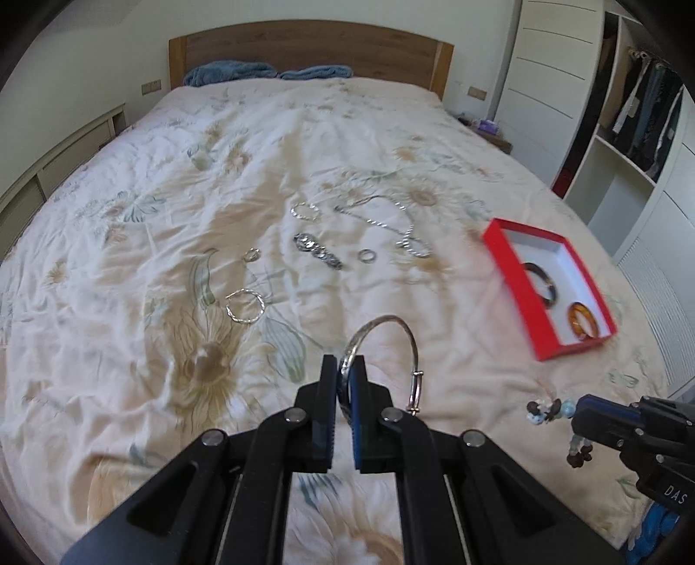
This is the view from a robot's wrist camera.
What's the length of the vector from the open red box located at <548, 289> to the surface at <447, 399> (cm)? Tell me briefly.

About 26.0 cm.

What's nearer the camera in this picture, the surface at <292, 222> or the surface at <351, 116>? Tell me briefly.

The surface at <292, 222>, I think.

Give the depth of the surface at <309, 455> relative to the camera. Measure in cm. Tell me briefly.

Depth: 6.7 cm.

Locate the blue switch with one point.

I can't spot any blue switch.

